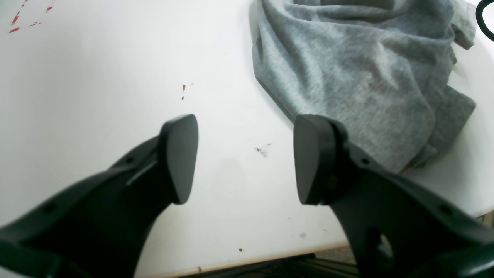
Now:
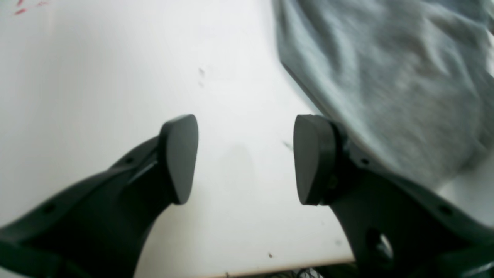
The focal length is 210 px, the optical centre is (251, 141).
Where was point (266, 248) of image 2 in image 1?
[242, 243]
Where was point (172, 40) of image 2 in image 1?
[160, 58]
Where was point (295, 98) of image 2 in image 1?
[270, 110]
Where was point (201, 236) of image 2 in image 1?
[179, 233]
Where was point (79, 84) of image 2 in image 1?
[69, 96]
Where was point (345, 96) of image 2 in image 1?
[312, 107]
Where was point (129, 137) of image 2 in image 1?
[114, 144]
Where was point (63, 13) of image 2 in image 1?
[58, 32]
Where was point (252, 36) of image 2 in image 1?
[232, 56]
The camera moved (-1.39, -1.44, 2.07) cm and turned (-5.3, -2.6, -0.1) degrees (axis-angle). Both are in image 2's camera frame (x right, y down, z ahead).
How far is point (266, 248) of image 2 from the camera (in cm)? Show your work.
In image 1: (242, 243)
Lens distortion: small
With the camera's turn undone = (242, 243) rotated by (5.3, 2.6, 0.1) degrees = (252, 220)
Shift in y = 220 - 248 = -28 px
Pixels from centre = 220 - 141 = 79 px
Depth = (focal length * move down - pixels from centre * move ahead) / shift = (210 * (-1.44) - 79 * 2.07) / (-28) = (-302.4 - 163.53) / (-28) = -465.93 / (-28) = 16.6 cm
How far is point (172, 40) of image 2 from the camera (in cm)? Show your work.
In image 1: (160, 58)
Lens distortion: small
With the camera's turn undone = (160, 58) rotated by (5.3, 2.6, 0.1) degrees = (168, 36)
Shift in x = 168 - 172 = -4 px, too small to triangulate
Estimated depth ~ 26.0 cm
